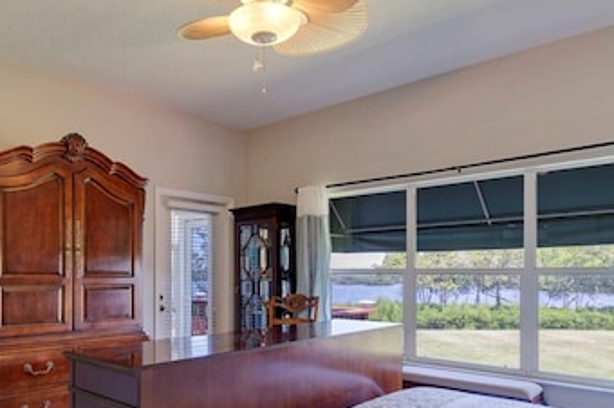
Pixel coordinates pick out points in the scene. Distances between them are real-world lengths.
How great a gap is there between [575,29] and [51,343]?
13.3 ft

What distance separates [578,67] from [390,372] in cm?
245

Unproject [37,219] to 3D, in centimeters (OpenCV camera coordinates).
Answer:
(-181, 10, 310)

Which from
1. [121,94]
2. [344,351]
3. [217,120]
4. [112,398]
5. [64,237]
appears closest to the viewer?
[112,398]

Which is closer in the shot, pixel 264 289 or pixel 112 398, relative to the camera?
pixel 112 398

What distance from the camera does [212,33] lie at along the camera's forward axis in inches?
98.9

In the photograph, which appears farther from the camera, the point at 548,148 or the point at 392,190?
the point at 392,190

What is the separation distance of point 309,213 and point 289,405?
279cm

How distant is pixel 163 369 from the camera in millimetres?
1578

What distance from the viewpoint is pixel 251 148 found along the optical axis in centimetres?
555

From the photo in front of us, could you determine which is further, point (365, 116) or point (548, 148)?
point (365, 116)

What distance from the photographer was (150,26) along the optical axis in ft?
10.7

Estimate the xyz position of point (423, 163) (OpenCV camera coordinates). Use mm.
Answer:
(933, -302, 4287)

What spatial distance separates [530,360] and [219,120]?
3.60m

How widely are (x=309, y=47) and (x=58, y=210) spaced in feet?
6.43

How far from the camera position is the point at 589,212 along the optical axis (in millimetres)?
3694

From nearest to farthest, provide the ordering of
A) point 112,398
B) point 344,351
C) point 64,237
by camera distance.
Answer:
point 112,398 → point 344,351 → point 64,237

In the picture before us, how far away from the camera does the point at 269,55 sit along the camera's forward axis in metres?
3.73

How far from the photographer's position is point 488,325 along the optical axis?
3929 mm

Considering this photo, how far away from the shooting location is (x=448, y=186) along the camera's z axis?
4282 millimetres

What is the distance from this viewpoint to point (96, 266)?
11.1 ft

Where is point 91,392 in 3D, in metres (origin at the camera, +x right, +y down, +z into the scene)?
(-0.82, 0.71, 1.69)

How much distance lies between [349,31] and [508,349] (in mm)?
2665
